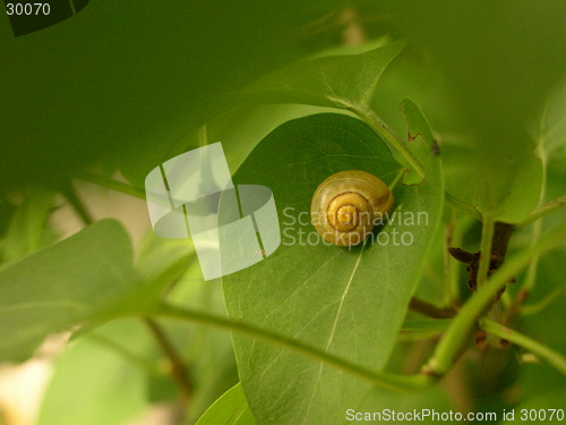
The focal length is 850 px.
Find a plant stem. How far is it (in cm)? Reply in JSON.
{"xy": [302, 349], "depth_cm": 15.9}
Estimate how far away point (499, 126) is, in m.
0.176
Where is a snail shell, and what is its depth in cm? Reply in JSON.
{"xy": [349, 206], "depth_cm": 19.9}
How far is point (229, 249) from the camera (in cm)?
20.2
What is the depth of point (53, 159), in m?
0.194
